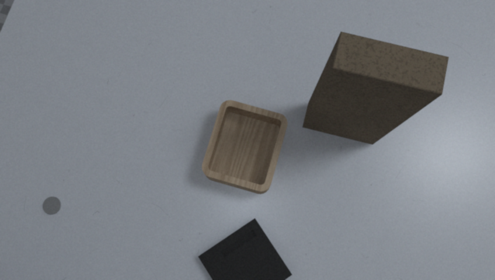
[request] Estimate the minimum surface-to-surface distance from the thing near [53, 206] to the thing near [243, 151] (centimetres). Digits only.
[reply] 17.3
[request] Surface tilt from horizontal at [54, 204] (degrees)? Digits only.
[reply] 0
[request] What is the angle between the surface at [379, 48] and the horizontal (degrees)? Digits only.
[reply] 0
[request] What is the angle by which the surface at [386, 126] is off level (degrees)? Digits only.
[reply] 90
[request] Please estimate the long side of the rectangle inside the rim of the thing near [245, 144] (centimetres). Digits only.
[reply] 7.8
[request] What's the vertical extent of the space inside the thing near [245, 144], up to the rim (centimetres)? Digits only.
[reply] 2.8
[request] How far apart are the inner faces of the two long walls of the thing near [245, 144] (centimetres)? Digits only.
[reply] 6.6
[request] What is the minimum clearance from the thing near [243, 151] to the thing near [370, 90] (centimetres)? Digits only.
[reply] 2.1
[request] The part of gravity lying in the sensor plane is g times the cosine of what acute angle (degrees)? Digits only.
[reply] 78
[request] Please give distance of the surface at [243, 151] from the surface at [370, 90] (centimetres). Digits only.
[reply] 20.1
